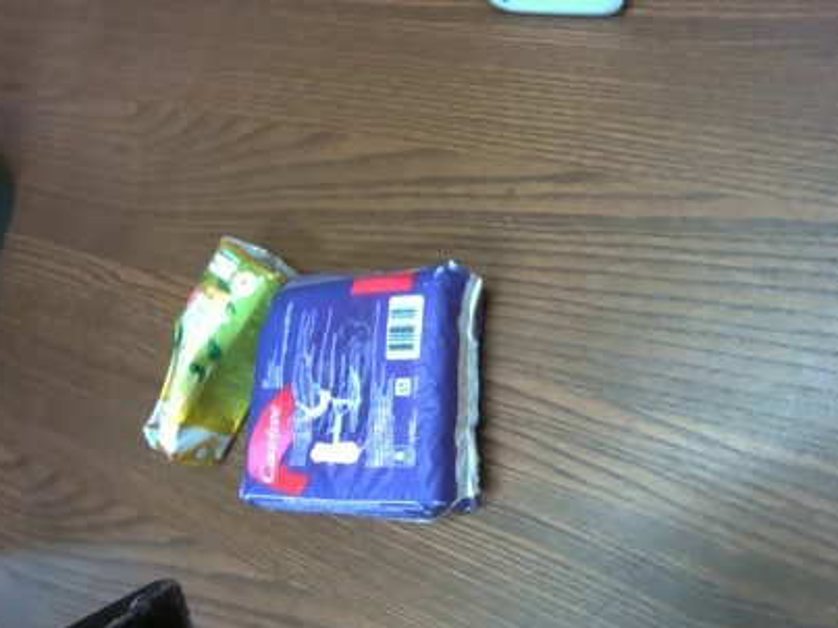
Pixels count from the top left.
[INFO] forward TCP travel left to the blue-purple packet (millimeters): 233
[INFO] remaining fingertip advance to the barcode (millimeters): 253
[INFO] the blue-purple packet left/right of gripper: left
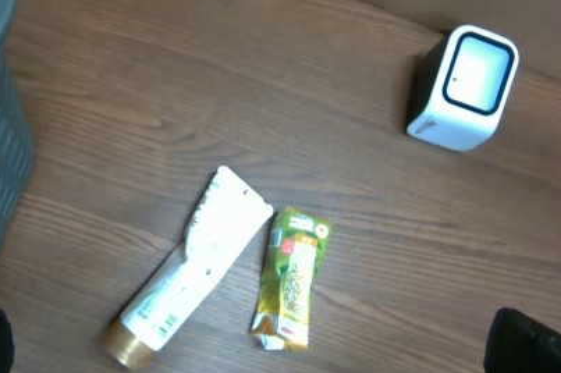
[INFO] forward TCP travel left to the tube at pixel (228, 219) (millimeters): 323
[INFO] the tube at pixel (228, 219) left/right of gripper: left
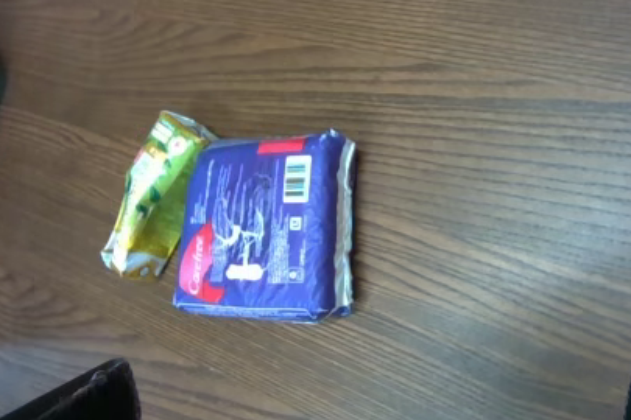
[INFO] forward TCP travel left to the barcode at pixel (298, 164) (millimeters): 251
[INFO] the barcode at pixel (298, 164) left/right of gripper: left
